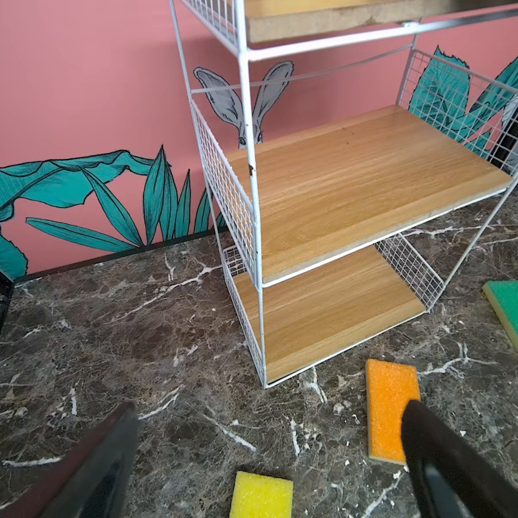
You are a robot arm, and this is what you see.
If I rotate the picture 270 degrees clockwise, is the gripper below or above the orange sponge located at (392, 383)? below
Scanning the photo from right to left, which object comes up first: the yellow sponge located at (263, 495) or the orange sponge located at (392, 383)? the orange sponge
In a coordinate system for this image where y increases upward, would the orange sponge located at (392, 383) get a higher y value than the yellow sponge located at (263, 495)? yes
